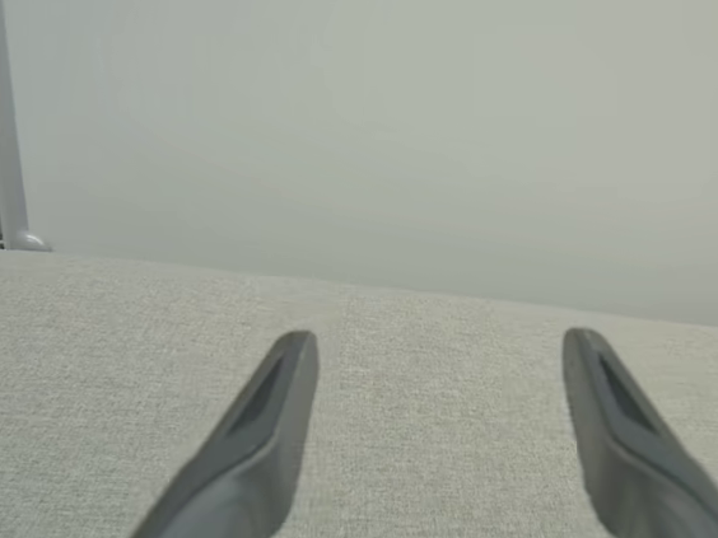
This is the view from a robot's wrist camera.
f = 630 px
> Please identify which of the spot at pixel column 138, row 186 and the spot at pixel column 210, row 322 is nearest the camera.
Pretty sure it's the spot at pixel column 210, row 322.
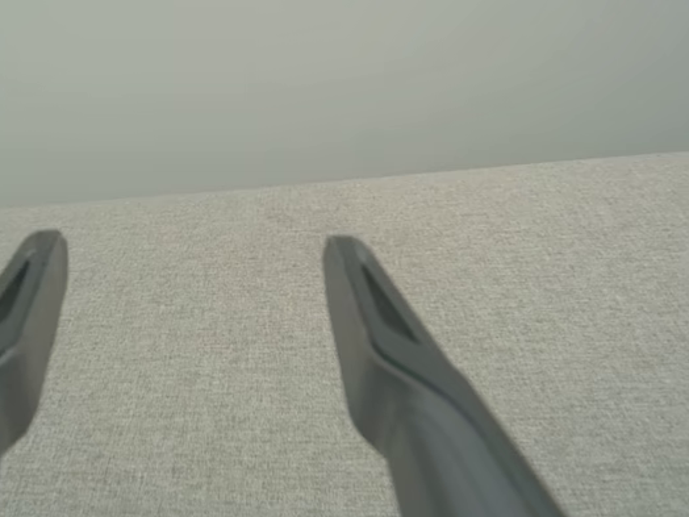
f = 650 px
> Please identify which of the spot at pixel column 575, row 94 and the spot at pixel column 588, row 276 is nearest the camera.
Pretty sure it's the spot at pixel column 588, row 276.
